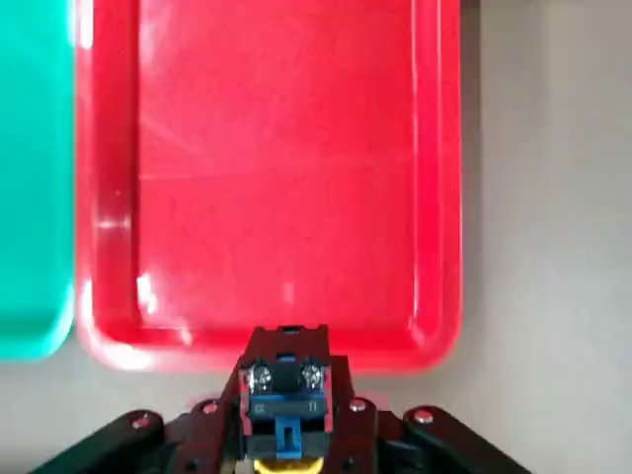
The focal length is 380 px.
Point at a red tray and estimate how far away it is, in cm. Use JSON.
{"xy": [269, 148], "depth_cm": 28.2}
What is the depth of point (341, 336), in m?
0.27
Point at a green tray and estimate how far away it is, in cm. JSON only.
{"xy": [36, 46], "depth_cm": 29.8}
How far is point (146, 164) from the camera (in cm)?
28.9
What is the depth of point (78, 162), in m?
0.27
